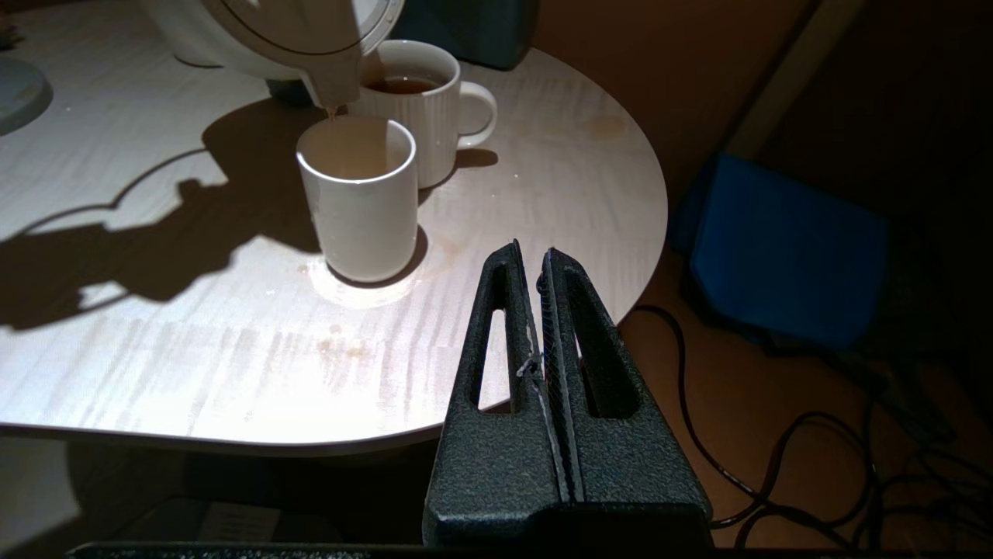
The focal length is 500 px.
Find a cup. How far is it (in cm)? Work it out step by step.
Pixel: (357, 150)
Edge pixels: (355, 115), (359, 281)
Apparent size = √((359 − 355)² + (281 − 115)²) = 166 px
True size ≈ 11.4 cm
Distance from the camera = focal length × true size ÷ apparent size = 500 × 11.4 ÷ 166 = 34.3 cm
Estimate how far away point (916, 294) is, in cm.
76.5
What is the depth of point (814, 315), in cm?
74.5
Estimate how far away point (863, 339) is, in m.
0.750
